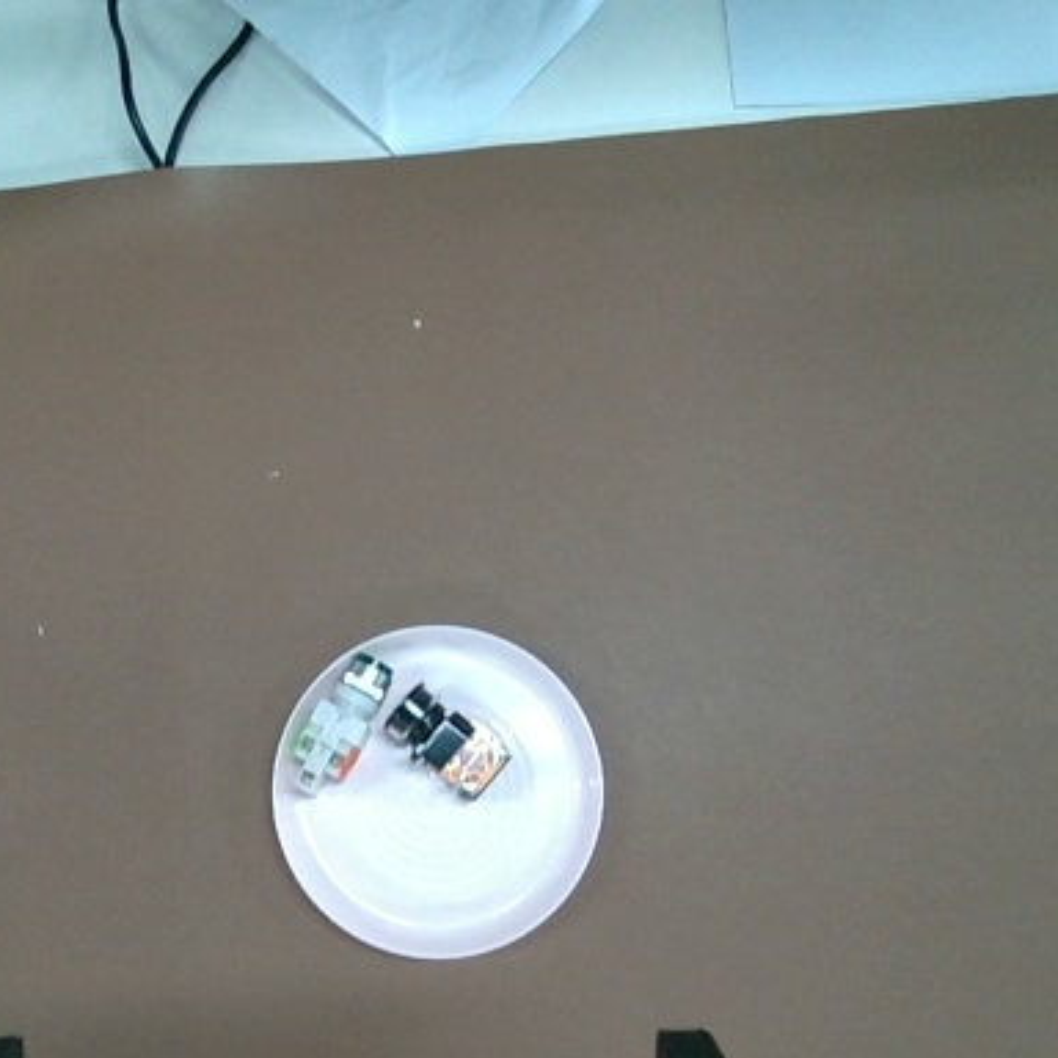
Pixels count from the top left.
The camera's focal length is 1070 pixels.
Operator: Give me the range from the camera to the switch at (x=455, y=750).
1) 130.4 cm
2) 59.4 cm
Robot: 2) 59.4 cm
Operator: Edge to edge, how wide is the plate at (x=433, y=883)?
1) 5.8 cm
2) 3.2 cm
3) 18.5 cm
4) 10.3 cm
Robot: 3) 18.5 cm
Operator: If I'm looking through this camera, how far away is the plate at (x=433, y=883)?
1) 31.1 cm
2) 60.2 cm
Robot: 2) 60.2 cm
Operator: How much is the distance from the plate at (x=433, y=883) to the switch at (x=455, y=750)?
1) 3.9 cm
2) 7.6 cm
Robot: 2) 7.6 cm
